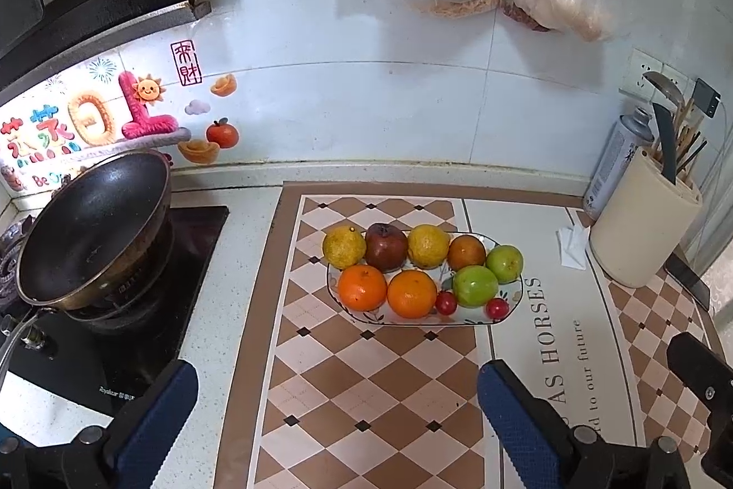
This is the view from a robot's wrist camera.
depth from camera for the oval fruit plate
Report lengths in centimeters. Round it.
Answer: 47 centimetres
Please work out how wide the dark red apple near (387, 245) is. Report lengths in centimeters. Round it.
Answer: 5 centimetres
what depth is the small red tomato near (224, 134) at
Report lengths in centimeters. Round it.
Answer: 56 centimetres
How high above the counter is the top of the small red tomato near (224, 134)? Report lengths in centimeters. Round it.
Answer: 13 centimetres
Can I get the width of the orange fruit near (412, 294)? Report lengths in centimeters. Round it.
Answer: 6 centimetres
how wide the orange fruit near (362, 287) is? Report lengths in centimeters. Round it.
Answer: 6 centimetres
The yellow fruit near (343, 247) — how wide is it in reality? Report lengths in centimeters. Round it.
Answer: 5 centimetres
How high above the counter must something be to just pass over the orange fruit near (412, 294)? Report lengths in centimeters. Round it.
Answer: 6 centimetres
